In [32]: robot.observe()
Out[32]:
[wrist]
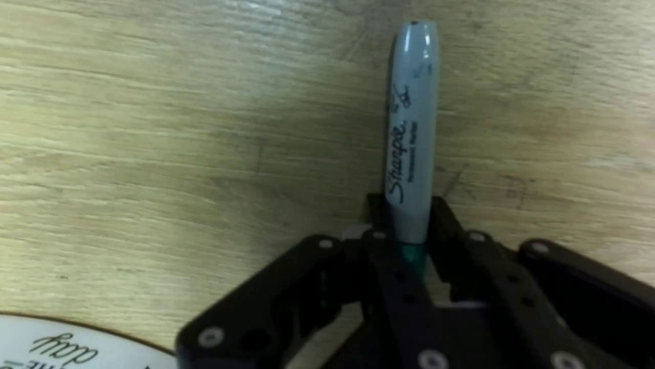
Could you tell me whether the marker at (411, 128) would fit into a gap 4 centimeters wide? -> Yes
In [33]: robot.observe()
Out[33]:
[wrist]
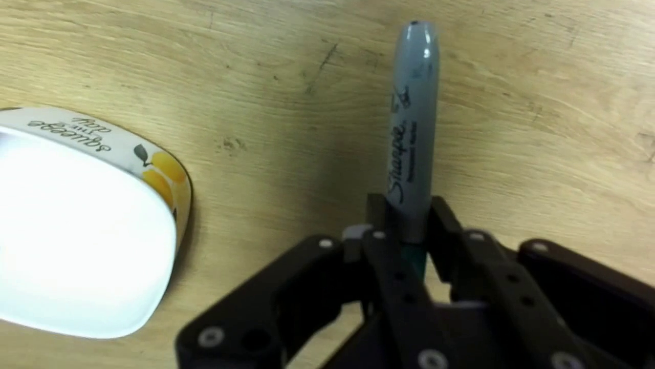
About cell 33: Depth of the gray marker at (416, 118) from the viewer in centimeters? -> 14.2 centimeters
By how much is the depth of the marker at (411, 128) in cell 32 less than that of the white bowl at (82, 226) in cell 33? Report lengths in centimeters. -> 19.4 centimeters
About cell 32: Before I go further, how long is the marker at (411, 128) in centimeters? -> 8.6 centimeters
